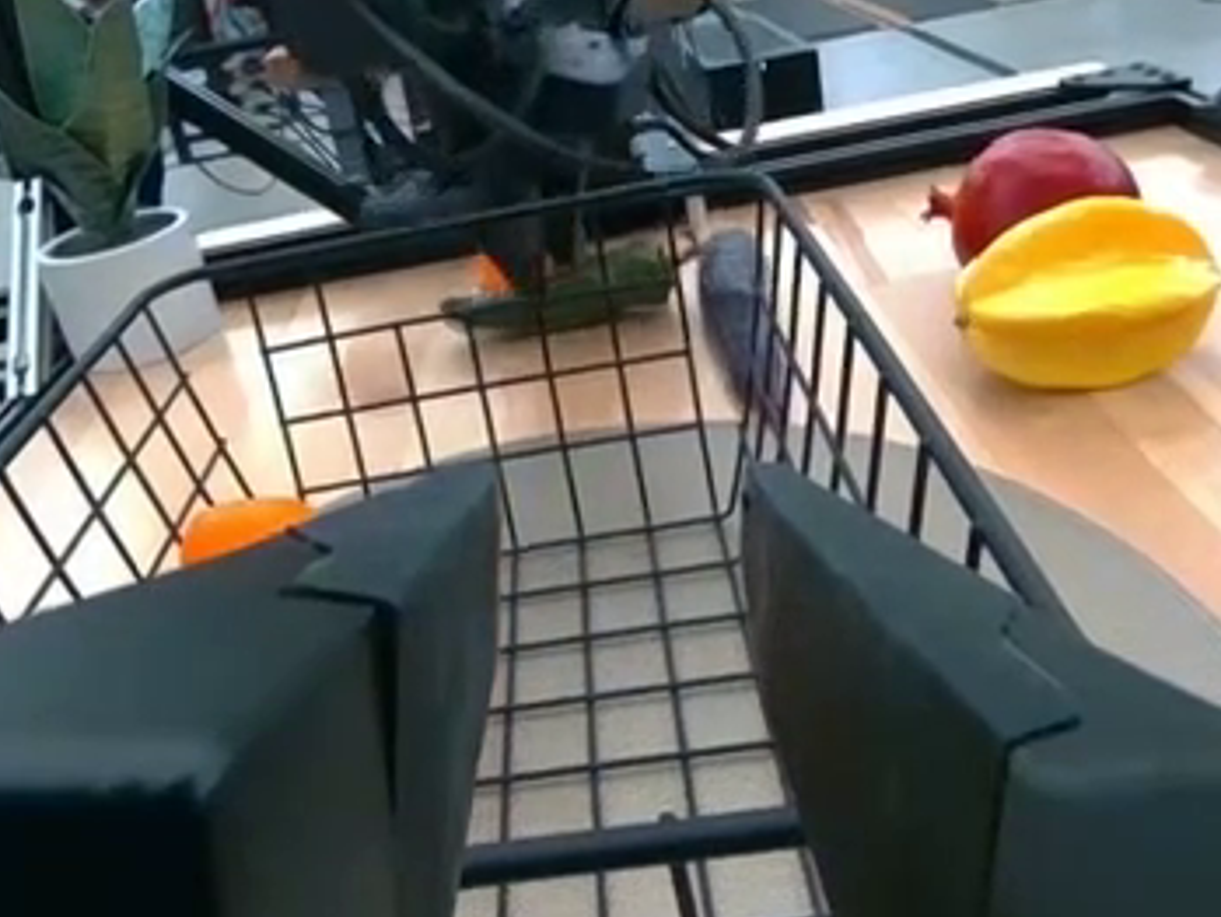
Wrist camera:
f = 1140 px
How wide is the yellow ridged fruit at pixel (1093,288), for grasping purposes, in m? 0.093 m
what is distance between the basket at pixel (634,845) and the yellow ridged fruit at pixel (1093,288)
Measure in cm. 35.5 cm or so.
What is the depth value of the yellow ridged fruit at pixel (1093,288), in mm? Looks like 435 mm.
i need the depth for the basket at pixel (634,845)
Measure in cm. Around 15.8 cm.
